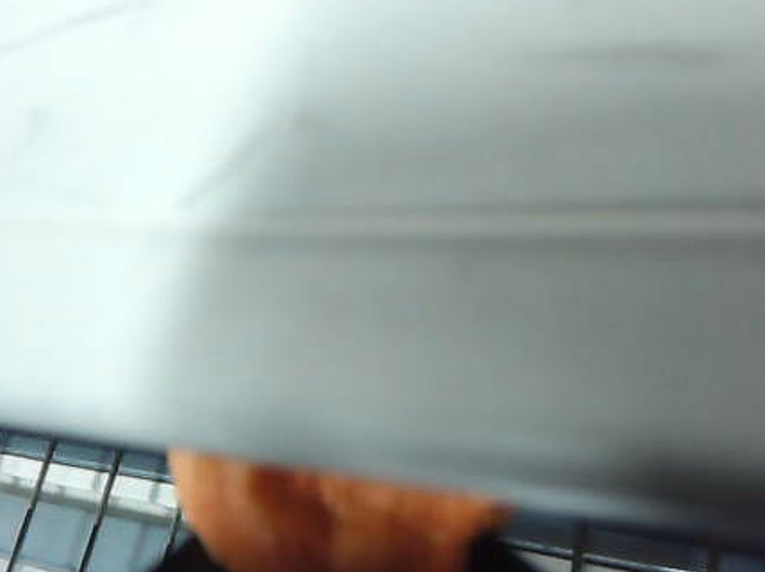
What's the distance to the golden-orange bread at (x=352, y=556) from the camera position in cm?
Approximately 8.2 cm.
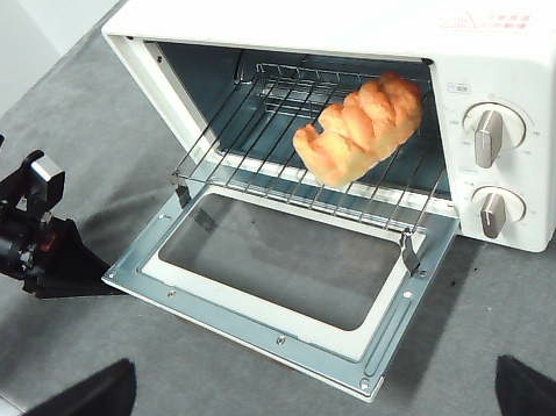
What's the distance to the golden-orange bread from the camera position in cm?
Approximately 39.7 cm.
